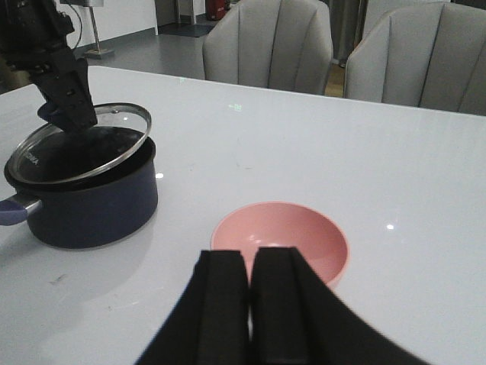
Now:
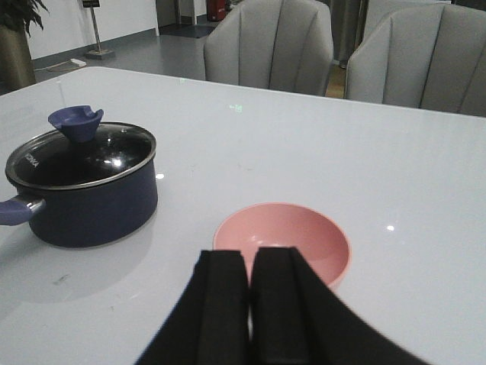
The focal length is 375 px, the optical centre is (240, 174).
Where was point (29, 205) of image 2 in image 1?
[25, 205]
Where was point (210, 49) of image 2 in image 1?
[209, 48]
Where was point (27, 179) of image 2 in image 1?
[24, 178]
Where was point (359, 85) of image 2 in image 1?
[359, 84]
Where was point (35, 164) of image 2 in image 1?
[35, 161]
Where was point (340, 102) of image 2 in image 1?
[340, 101]
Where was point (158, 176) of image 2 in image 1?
[157, 176]
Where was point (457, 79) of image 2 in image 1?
[456, 78]
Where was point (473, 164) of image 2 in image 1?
[472, 163]
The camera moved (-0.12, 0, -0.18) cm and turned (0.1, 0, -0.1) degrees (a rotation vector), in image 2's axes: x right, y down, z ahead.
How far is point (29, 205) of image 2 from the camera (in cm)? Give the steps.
Match in image 1: (25, 205)
Lens distortion: small
Without the rotation = (25, 205) rotated by (-0.1, 0, 0.1) degrees = (25, 205)
Disparity in x = 25 - 29 = -4 px, too small to triangulate
Depth ≈ 39.3 cm
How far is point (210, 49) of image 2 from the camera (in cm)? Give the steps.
Match in image 1: (209, 48)
Lens distortion: small
Without the rotation = (209, 48) rotated by (-0.1, 0, 0.1) degrees = (209, 49)
Disparity in x = 209 - 210 = -1 px, too small to triangulate
Depth ≈ 136.2 cm
